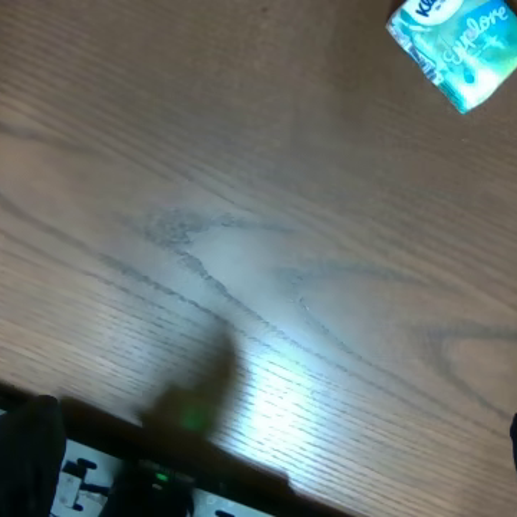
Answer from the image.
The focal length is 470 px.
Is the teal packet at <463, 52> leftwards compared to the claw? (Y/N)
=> N
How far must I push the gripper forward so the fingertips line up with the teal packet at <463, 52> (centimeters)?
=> 22.6 centimeters
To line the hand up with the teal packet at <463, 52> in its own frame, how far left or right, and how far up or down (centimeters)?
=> 10.6 centimeters right, 6.2 centimeters up
